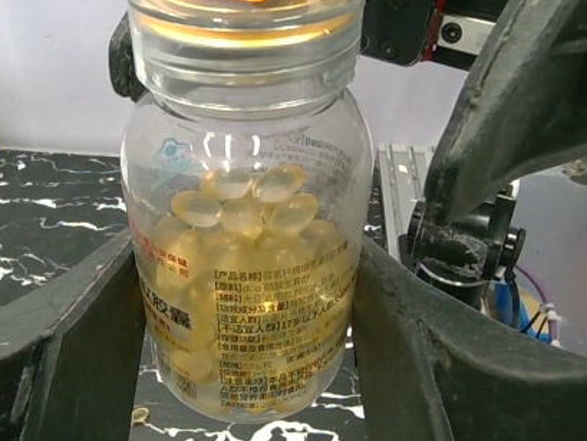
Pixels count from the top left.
1. Range to point <459, 292>?
Options: 286 mm | 165 mm | 497 mm | 95 mm
497 mm
2. Say the depth of the bottle at <244, 260>.
Options: 62 mm | 99 mm
99 mm
3. Between point <317, 10> and point <65, 147>, what's closest to the camera?
Options: point <317, 10> | point <65, 147>
point <317, 10>
4. Report the depth value at point <66, 342>.
Options: 83 mm | 117 mm | 60 mm | 164 mm
83 mm
